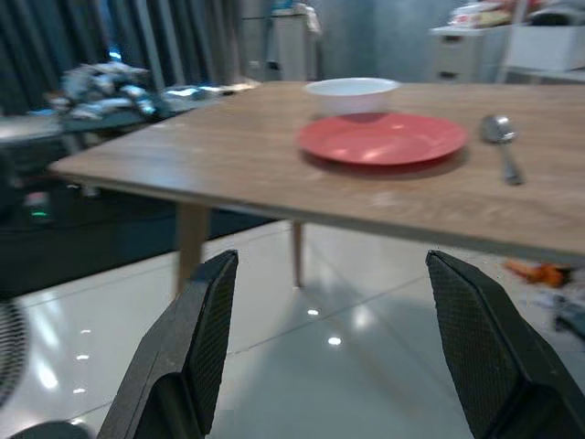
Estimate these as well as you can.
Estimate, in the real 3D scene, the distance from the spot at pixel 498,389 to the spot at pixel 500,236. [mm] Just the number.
221

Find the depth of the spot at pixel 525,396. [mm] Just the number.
65

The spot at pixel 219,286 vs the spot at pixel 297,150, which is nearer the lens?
spot at pixel 219,286

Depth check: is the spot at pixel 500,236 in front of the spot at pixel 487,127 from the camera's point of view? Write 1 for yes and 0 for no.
1

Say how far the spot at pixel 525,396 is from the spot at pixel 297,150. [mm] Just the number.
402

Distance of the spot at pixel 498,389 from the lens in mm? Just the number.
71

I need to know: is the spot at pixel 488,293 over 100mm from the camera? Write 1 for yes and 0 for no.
0

